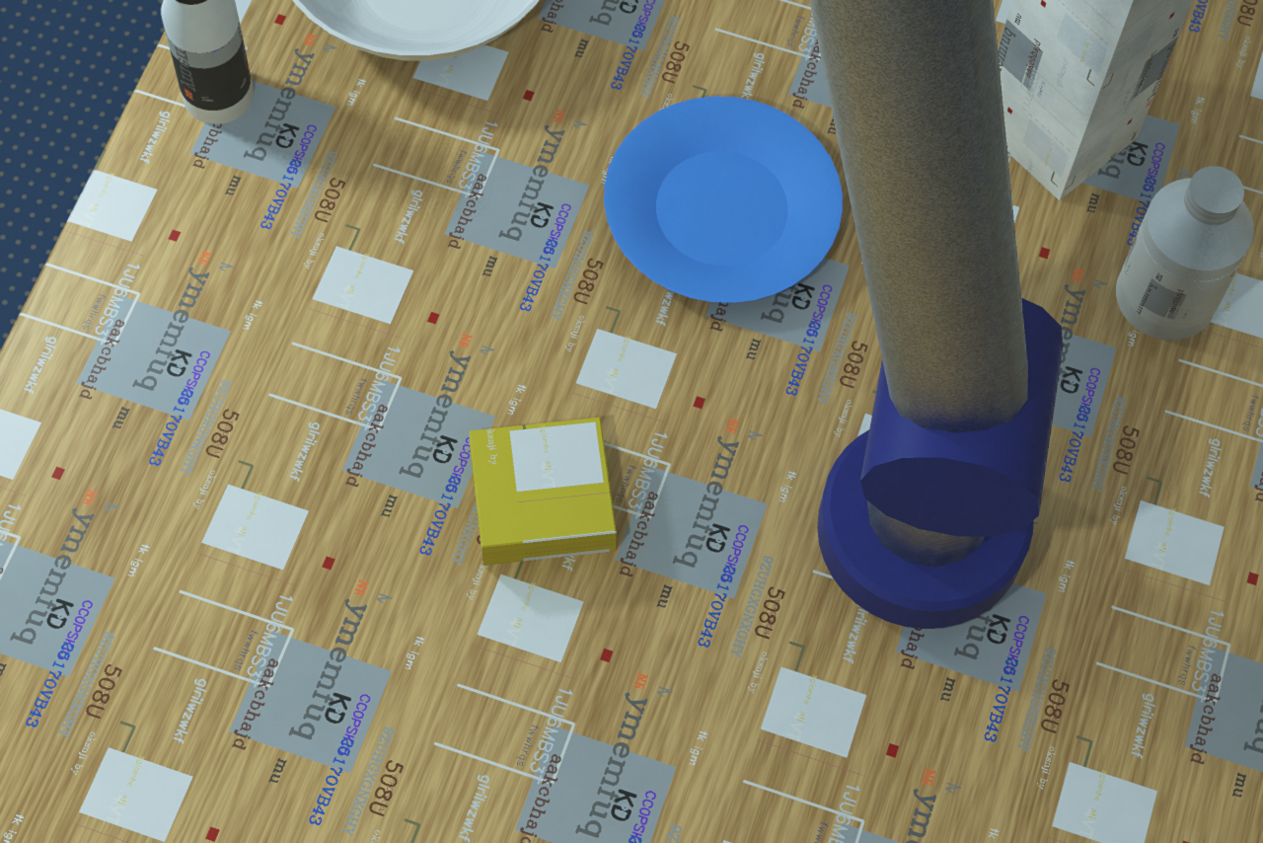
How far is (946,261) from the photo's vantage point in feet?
3.367

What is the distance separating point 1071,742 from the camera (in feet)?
4.293

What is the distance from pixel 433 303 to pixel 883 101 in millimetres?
534

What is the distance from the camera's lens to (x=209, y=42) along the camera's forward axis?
138.6cm

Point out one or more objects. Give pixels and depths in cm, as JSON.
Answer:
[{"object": "plate", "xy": [722, 199], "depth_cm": 144.4}]

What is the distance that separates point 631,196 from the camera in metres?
1.434

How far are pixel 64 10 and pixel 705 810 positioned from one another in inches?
55.83

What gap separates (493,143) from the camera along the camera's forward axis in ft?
4.794

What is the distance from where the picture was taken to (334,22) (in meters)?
1.469

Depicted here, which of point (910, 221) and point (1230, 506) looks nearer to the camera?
point (910, 221)

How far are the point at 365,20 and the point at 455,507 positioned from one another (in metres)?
0.331

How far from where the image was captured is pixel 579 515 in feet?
4.356

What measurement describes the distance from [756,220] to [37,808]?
1.745ft

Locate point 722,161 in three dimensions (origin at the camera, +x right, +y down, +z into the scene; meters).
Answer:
(0.055, -0.157, 1.456)

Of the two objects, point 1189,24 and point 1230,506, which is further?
point 1189,24

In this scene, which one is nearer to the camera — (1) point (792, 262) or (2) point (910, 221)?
(2) point (910, 221)

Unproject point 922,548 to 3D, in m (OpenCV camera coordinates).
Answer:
(0.156, 0.068, 1.293)

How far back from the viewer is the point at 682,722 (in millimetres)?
1307
